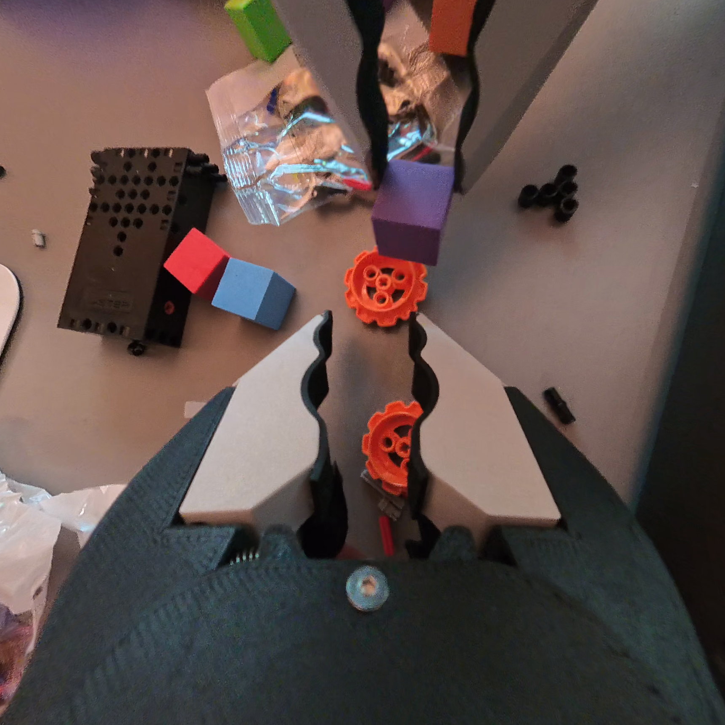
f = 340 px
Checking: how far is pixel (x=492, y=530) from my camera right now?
62 mm

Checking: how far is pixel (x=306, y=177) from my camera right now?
167 mm

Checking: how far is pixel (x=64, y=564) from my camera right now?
197 mm

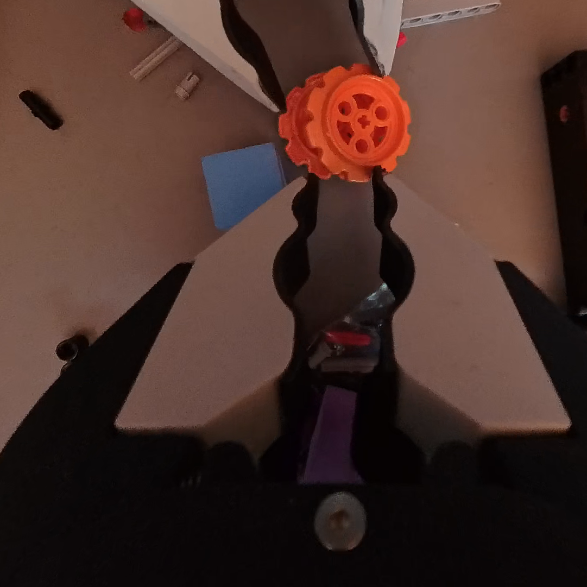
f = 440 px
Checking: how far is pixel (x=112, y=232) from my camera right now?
173 mm

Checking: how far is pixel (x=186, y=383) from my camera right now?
75 mm

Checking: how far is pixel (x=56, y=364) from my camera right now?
181 mm

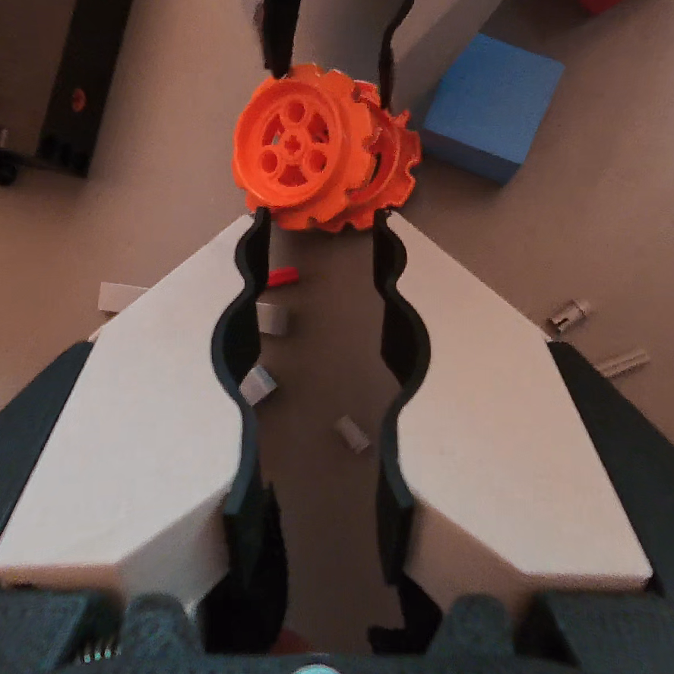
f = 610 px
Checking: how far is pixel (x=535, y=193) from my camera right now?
161 mm

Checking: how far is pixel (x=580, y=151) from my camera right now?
159 mm

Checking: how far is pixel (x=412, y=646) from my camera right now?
169 mm

